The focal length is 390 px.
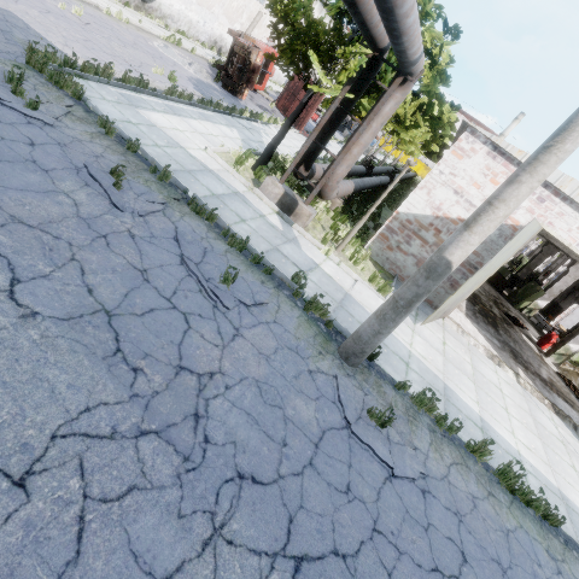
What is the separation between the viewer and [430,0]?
31.7 ft

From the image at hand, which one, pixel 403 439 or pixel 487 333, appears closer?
pixel 403 439

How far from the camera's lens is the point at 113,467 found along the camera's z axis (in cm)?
356

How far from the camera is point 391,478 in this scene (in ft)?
18.9

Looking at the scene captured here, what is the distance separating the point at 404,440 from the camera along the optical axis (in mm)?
6599

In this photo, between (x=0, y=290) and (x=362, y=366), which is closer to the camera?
(x=0, y=290)

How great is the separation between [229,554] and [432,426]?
4.98m

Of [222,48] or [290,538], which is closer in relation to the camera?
[290,538]

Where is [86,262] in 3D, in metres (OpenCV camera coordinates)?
(-2.74, -0.38, 5.09)

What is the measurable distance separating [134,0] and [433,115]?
20.1 m

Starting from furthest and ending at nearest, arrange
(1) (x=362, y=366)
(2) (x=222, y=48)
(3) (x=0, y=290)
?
(2) (x=222, y=48), (1) (x=362, y=366), (3) (x=0, y=290)

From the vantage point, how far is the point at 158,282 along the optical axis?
5698 mm

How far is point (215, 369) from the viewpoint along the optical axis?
515 cm

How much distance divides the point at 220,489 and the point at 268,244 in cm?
590

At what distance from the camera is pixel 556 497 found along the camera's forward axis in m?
8.45

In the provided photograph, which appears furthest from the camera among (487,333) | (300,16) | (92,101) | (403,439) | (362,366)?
(487,333)

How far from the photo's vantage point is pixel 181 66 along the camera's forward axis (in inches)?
739

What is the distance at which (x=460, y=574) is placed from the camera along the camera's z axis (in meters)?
5.24

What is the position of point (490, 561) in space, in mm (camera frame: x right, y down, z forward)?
(2749, 3705, 5772)

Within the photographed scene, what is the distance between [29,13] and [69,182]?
9.47 meters

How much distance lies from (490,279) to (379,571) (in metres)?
23.7

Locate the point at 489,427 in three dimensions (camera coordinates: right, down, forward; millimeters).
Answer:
(4377, 2991, 8967)

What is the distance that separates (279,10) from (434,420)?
1141 centimetres
